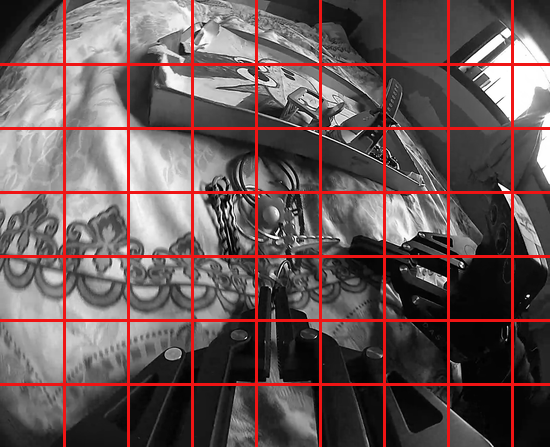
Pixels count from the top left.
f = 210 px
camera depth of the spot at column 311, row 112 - 15.6 cm
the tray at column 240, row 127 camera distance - 13.2 cm
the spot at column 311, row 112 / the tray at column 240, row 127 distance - 6.8 cm
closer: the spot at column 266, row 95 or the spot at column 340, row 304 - The spot at column 340, row 304
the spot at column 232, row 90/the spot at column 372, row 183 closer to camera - The spot at column 232, row 90
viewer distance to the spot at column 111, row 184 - 8.2 cm
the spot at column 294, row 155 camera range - 19.2 cm
